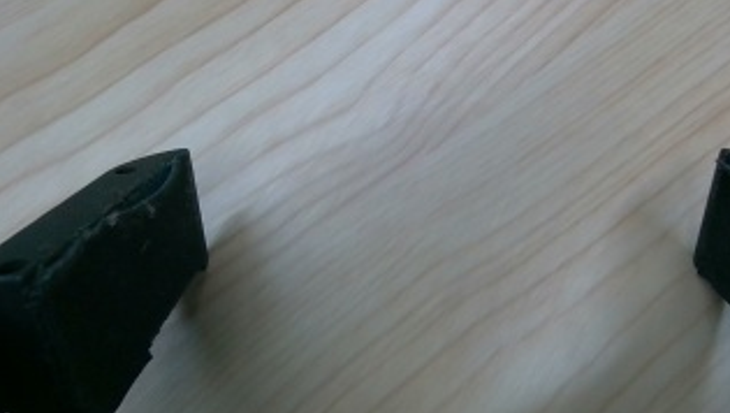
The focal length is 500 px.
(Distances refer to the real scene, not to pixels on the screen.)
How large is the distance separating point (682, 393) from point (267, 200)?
8.2cm

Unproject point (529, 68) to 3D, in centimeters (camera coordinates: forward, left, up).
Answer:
(10.6, -3.6, 3.0)

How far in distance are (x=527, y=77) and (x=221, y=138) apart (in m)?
0.066

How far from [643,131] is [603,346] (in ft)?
0.148

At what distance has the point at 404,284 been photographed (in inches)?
3.63

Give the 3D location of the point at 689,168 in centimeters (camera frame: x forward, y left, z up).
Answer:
(9.6, -6.6, 0.8)

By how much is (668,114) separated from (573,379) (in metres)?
0.058

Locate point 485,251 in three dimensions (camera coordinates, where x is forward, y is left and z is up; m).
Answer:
(0.093, -0.023, -0.008)

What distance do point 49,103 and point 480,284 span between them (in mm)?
100

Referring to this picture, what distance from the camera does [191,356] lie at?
0.092 meters

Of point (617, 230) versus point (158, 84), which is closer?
point (617, 230)

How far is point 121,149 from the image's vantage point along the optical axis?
0.366 feet

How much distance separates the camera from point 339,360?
0.089 metres

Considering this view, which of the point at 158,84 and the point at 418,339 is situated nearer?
the point at 418,339

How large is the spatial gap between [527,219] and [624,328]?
0.026 meters

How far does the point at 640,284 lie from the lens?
0.088 meters

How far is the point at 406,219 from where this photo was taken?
0.097 metres

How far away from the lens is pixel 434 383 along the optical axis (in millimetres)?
86

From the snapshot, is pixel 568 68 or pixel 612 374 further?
pixel 568 68

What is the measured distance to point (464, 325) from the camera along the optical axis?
89 millimetres

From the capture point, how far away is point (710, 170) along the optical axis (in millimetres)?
96
